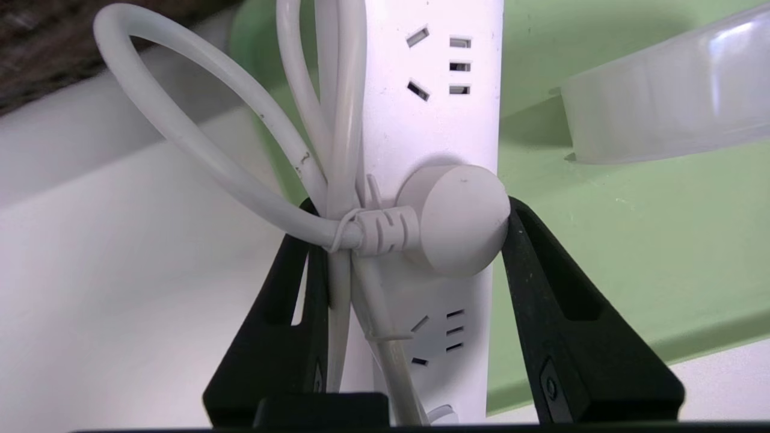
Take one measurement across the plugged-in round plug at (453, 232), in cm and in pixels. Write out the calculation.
Physical span ≈ 3.3 cm
Opposite edges: (453, 165), (453, 276)
Span in the image = 276 - 165 = 111 px
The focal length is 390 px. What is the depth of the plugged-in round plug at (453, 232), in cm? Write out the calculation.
Distance from the camera = focal length × physical span / span in the image = 390 × 3.3 / 111 = 11.6 cm
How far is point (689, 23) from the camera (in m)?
0.20
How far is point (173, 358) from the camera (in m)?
0.26
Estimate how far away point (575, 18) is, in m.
0.20
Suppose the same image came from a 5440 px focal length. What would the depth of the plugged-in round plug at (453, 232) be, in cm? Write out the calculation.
Distance from the camera = focal length × physical span / span in the image = 5440 × 3.3 / 111 = 161.7 cm
